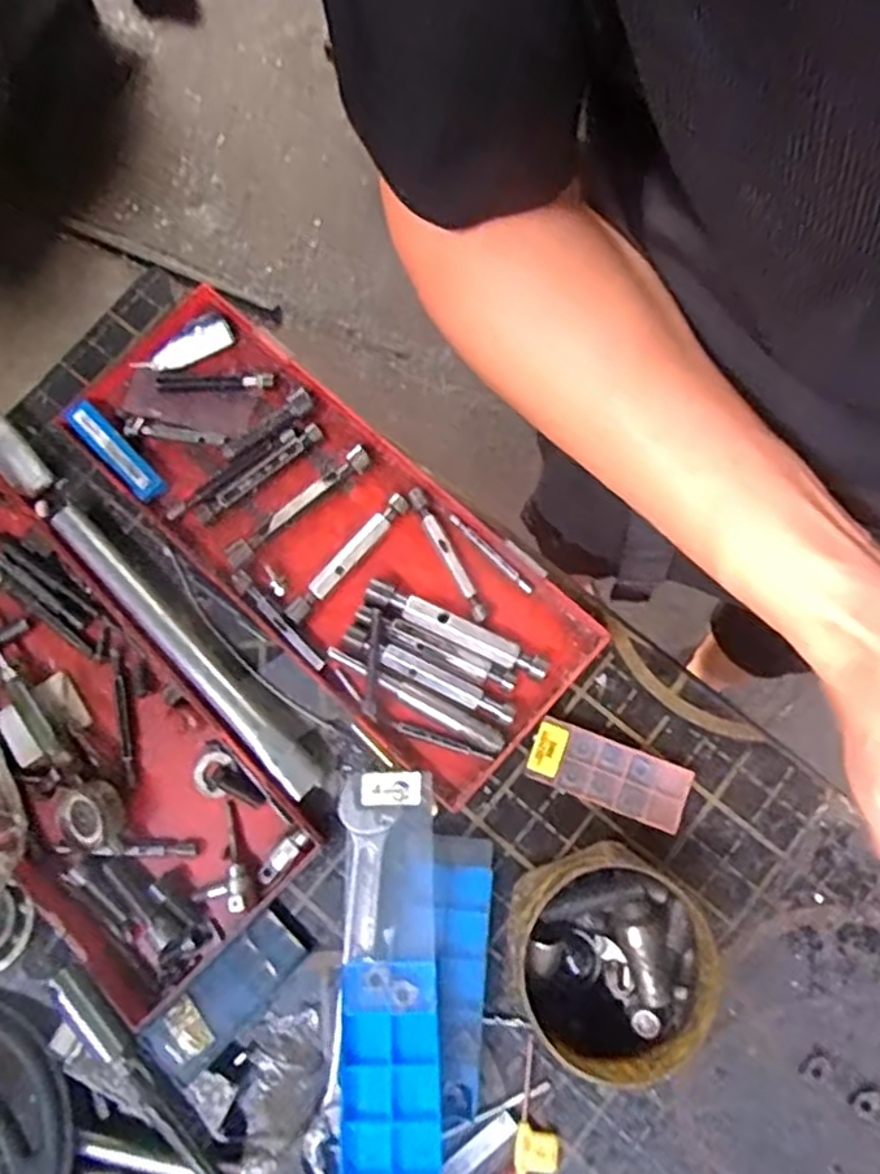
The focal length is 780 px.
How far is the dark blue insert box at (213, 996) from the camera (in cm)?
46.7
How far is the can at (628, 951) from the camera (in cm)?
44.5
